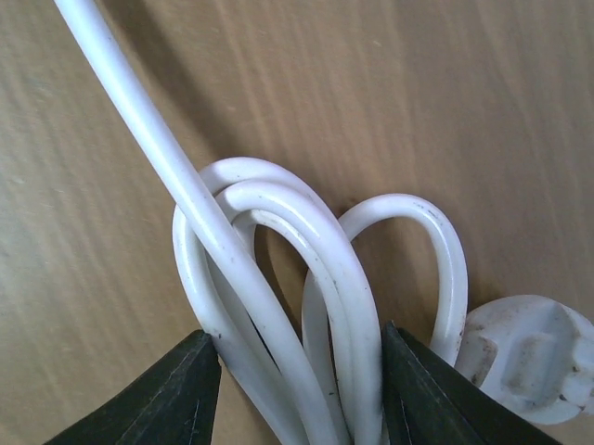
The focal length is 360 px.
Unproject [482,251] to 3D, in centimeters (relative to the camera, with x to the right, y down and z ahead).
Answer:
(6.0, 0.9, 11.8)

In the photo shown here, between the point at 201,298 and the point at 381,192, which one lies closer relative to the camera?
the point at 201,298

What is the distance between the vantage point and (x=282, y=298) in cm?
10.6

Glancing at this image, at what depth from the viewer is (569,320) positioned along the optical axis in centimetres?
10.5

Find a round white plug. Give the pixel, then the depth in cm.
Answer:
[528, 357], 10.6 cm

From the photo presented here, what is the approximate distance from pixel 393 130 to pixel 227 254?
6.1 cm

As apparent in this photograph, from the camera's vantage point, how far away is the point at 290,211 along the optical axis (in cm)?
8.3

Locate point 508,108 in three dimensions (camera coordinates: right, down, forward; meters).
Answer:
(0.065, -0.036, 0.112)

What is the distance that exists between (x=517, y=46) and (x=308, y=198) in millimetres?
84

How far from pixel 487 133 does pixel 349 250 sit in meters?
0.07

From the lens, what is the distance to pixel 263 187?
0.277 ft

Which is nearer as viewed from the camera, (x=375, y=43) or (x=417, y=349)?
(x=417, y=349)

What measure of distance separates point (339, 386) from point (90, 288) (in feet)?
0.23

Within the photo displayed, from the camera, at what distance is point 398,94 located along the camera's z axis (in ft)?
0.34

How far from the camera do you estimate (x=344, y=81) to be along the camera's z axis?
0.10 meters

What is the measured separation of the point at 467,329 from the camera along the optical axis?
0.363ft

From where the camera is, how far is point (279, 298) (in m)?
0.11

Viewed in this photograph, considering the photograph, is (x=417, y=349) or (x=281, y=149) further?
(x=281, y=149)
